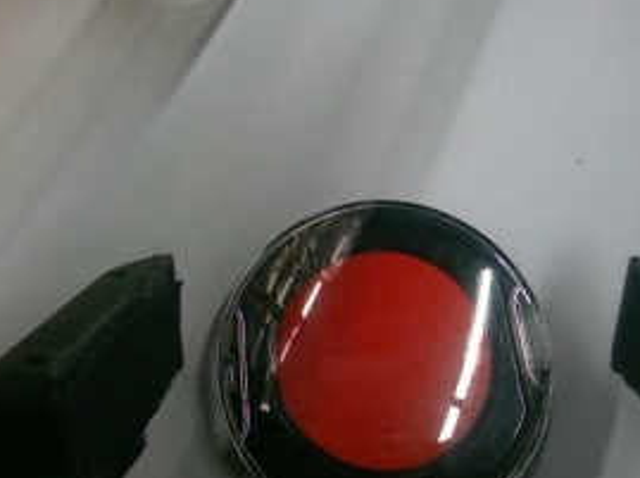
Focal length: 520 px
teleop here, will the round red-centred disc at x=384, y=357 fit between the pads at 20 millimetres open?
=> No.
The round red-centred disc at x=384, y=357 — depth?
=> Around 9.8 centimetres.
